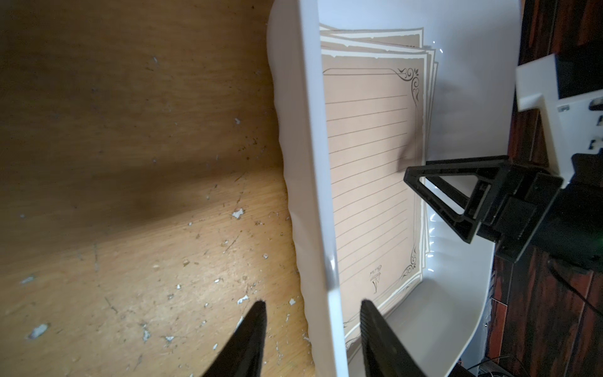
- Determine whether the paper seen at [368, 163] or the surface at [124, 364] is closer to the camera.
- The surface at [124, 364] is the nearer one.
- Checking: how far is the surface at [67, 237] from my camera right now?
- 9.8 cm.
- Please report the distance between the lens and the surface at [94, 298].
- About 10.7 cm.
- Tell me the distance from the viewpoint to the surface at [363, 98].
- Roughly 18.1 cm from the viewpoint.
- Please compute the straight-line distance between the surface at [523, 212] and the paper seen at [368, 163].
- roughly 11.8 cm
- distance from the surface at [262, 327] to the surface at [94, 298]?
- Close to 9.3 cm.
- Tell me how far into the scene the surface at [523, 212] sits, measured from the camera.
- Around 15.5 cm.
